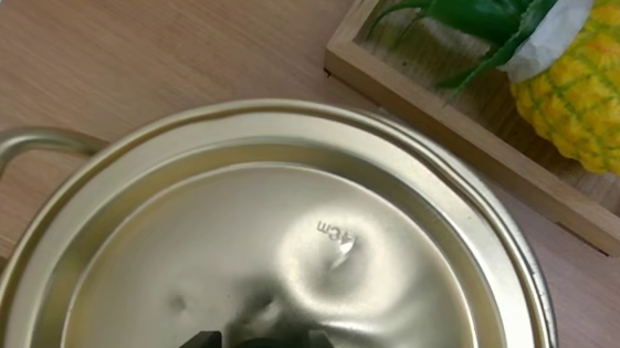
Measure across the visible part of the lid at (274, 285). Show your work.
True size ≈ 16.2 cm
Edges: (14, 255), (550, 317)
Size in the image = √((550 - 14)² + (317 - 255)²) = 540 px
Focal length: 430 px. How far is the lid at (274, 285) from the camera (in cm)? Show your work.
Distance = focal length × true size / size in the image = 430 × 16.2 / 540 = 12.9 cm
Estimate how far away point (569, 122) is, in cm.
14.9
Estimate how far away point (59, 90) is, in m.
0.202
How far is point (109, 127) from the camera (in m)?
0.202
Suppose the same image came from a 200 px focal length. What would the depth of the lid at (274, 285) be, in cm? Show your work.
Distance = focal length × true size / size in the image = 200 × 16.2 / 540 = 6.0 cm
